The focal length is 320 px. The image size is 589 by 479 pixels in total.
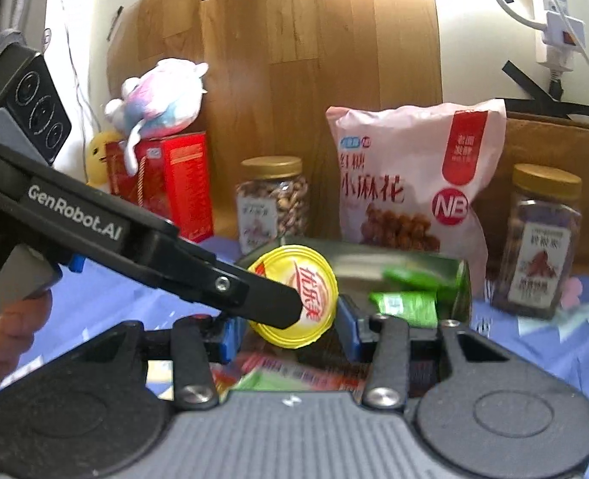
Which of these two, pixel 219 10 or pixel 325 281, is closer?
pixel 325 281

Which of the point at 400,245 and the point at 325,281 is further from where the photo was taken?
the point at 400,245

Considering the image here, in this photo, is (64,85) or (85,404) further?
(64,85)

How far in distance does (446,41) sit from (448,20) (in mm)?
32

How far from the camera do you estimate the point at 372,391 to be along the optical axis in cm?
6.0

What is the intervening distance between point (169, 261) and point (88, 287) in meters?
0.411

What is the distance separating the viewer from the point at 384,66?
371 mm

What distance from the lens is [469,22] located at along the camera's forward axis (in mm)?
295

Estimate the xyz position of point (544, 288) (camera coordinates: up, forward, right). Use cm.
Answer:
(-5.7, 27.2, 27.8)

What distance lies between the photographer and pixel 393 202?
0.358 metres

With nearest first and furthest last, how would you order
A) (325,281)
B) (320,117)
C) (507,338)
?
(325,281)
(507,338)
(320,117)

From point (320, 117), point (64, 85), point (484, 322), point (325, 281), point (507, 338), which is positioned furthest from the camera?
point (64, 85)

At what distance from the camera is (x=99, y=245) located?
7.7cm

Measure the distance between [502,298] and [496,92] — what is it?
25.7 centimetres

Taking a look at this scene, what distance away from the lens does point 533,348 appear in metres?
0.234

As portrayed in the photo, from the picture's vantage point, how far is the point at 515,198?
0.928 feet

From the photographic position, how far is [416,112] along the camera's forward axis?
336 mm

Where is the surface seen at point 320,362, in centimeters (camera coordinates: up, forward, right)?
(-9.5, 23.4, 2.0)

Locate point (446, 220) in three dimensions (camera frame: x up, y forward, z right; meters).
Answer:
(0.020, 0.325, 0.169)

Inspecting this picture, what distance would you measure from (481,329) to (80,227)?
0.342 m

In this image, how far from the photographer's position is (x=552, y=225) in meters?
0.250

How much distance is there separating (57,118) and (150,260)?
0.125 metres

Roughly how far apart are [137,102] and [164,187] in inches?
5.74
